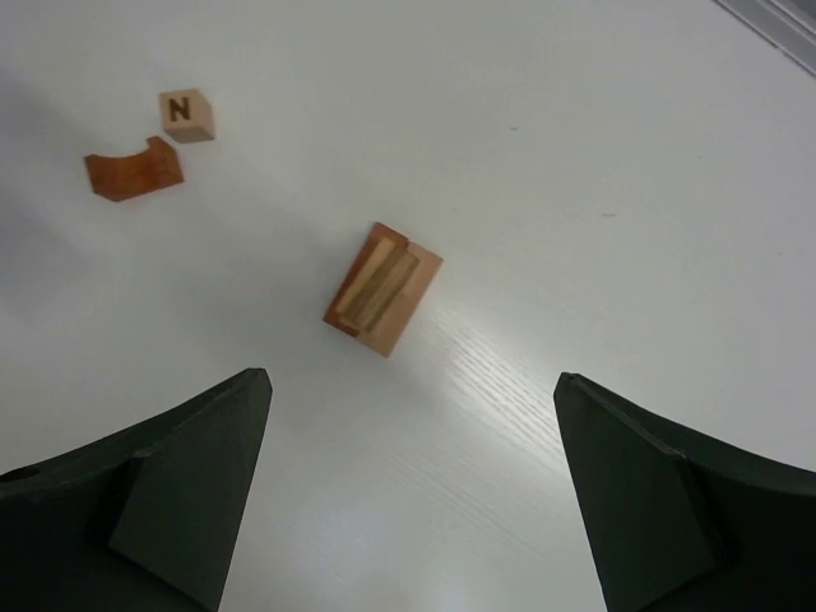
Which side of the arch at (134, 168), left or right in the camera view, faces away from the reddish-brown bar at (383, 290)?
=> left
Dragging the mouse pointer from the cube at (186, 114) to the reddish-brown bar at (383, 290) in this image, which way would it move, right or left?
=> right
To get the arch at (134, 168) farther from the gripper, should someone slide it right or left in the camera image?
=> left
